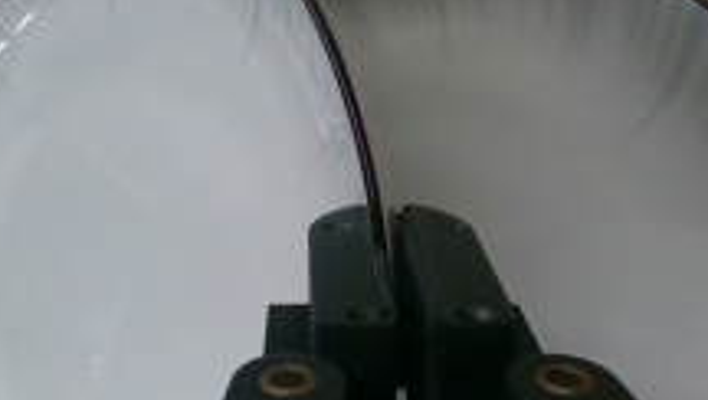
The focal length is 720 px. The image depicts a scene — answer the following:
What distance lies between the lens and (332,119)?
121 millimetres

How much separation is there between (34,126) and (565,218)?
0.133 m

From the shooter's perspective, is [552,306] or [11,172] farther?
[11,172]

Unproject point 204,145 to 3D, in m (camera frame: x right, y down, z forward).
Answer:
(-0.032, -0.012, 0.154)

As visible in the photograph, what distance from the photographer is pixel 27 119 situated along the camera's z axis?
18.3 centimetres

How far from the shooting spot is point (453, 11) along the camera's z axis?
0.154 metres

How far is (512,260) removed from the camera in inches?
6.27

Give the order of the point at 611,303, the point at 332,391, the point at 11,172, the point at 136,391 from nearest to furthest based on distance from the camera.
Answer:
1. the point at 332,391
2. the point at 611,303
3. the point at 136,391
4. the point at 11,172

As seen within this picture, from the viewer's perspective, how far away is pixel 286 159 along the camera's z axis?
13.3cm

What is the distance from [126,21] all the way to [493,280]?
11.9 cm

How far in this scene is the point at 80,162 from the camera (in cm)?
17.6

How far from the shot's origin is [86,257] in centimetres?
17.6

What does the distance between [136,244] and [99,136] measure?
0.029 meters

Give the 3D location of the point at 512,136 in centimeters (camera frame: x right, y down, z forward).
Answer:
(3.4, -1.4, 15.6)

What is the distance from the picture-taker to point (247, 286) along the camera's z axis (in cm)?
14.4

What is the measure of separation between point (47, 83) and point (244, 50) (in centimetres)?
7.0

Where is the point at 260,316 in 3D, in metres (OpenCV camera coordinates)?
(-0.019, 0.023, 0.141)

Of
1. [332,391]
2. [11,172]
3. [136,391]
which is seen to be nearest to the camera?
[332,391]

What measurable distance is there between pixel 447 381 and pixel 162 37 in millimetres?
115

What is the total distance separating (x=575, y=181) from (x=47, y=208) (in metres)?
0.129

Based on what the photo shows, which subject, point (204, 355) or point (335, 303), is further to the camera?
point (204, 355)

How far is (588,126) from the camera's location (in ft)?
0.477

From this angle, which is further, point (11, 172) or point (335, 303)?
point (11, 172)
